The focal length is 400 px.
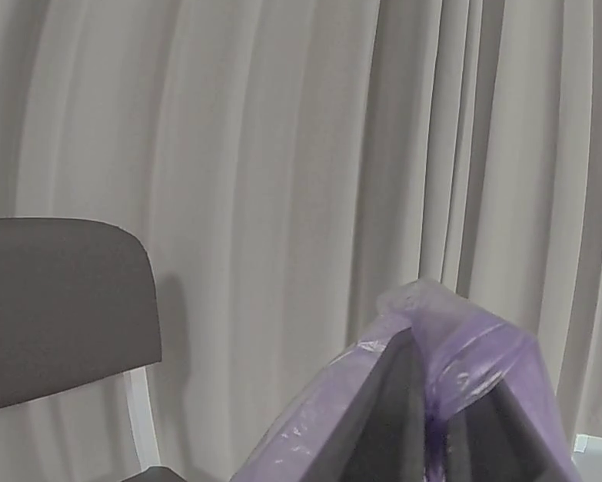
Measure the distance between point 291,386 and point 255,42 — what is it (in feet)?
2.051

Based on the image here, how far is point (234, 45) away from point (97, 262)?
35.6cm

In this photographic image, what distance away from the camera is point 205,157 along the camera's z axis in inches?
24.33

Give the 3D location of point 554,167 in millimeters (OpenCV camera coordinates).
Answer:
(611, -157, 831)

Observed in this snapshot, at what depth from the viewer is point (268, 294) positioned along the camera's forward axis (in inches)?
28.48

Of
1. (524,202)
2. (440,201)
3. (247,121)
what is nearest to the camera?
(247,121)

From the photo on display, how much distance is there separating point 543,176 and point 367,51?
0.549 m

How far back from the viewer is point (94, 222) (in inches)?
20.92

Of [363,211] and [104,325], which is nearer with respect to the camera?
[104,325]

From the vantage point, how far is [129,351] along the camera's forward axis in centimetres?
56.6

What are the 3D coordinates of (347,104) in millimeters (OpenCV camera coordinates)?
(72, -224, 635)

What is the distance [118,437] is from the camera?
707 mm

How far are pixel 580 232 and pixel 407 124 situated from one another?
56.6cm

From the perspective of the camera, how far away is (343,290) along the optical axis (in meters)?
0.707

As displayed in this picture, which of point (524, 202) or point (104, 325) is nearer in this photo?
point (104, 325)

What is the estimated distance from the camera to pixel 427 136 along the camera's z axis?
668 mm

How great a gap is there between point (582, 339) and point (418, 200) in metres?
0.737

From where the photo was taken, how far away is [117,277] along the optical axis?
54.5 centimetres

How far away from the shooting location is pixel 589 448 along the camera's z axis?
1110 millimetres

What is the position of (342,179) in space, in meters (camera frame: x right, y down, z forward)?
(0.067, -0.101, 0.664)

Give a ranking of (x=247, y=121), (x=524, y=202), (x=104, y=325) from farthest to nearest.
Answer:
1. (x=524, y=202)
2. (x=247, y=121)
3. (x=104, y=325)

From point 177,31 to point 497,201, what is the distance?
70.9 cm

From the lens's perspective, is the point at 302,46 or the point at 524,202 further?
the point at 524,202
